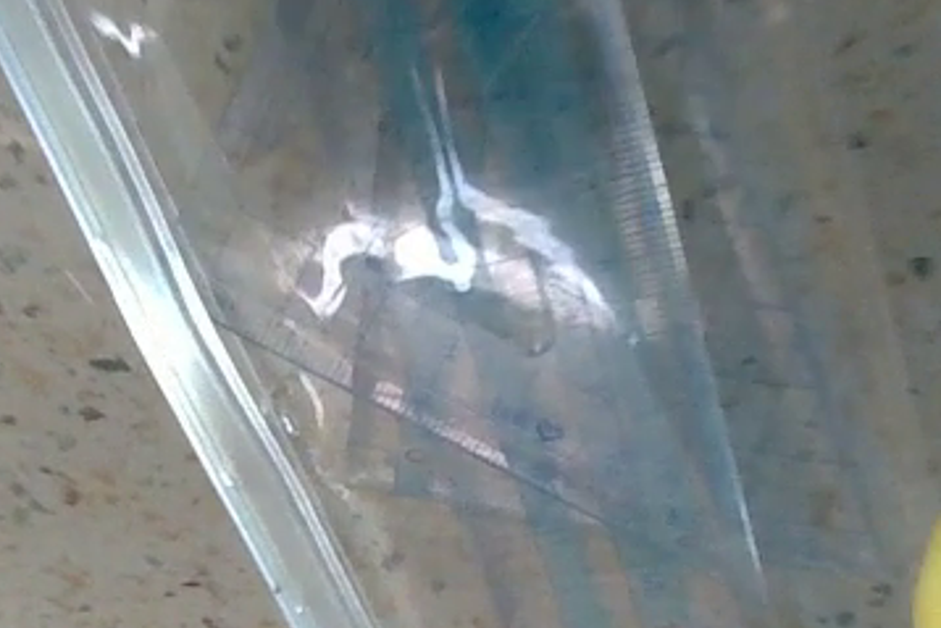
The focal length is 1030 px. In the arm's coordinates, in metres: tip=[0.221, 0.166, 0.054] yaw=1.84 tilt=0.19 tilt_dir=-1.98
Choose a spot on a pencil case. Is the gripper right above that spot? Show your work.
Pencil case: pixel (437, 148)
Where the gripper would land: (447, 355)
Error right in the picture ≈ -0.001 m
Error up in the picture ≈ 0.028 m
Picture right, in the arm's axes = (cos(yaw), sin(yaw)) = (cos(1.84), sin(1.84)) = (-0.266, 0.964)
Picture up, in the arm's axes = (-sin(yaw), cos(yaw)) = (-0.964, -0.266)
Move = error right × picture right + error up × picture up = -0.001 × (-0.266, 0.964) + 0.028 × (-0.964, -0.266) = (-0.027, -0.008) m
Goal = tip + move = (0.221, 0.166) + (-0.027, -0.008) = (0.194, 0.158) m
Length of the move = √((-0.027)² + (-0.008)²) = 0.028 m
Lined up (within 0.02 m)? 0.028 ≥ 0.02, so no
